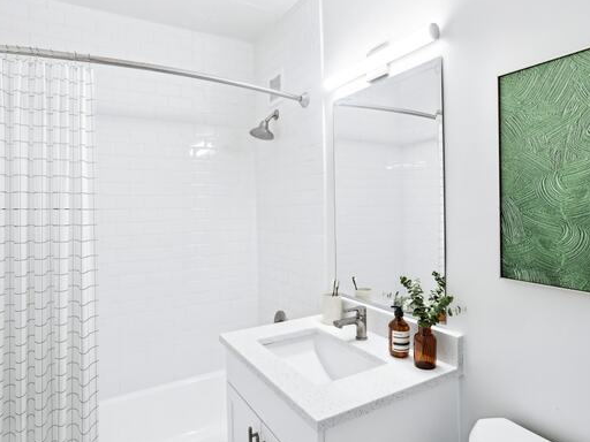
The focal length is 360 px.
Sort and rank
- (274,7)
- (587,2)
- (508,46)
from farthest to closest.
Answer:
(274,7) > (508,46) > (587,2)

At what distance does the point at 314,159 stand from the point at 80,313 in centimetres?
130

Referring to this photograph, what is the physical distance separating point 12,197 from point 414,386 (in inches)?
62.5

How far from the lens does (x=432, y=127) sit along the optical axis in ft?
4.20

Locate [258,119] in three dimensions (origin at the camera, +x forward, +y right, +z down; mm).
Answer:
(2548, -259, -726)

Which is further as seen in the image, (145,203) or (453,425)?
(145,203)

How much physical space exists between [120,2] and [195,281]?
5.71 ft

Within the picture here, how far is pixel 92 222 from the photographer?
1.50 m

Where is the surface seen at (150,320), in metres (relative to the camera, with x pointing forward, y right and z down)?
(2.28, -0.92, 0.63)

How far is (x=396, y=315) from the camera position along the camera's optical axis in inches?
51.2

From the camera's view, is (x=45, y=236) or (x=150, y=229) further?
(x=150, y=229)

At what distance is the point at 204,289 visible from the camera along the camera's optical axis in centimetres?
246

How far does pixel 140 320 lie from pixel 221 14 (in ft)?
6.44

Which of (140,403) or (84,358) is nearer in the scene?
(84,358)

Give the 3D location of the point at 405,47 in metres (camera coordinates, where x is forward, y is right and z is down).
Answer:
(1.31, 0.40, -0.63)

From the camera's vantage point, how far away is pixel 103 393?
6.97 ft

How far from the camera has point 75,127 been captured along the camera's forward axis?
1476 millimetres

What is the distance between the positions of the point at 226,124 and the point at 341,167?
112cm

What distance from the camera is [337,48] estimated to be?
1747 millimetres

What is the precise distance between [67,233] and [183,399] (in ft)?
4.59

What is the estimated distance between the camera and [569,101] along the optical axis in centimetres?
91

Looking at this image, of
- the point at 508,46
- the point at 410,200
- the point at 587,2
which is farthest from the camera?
the point at 410,200

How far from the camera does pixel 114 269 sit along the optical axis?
218cm
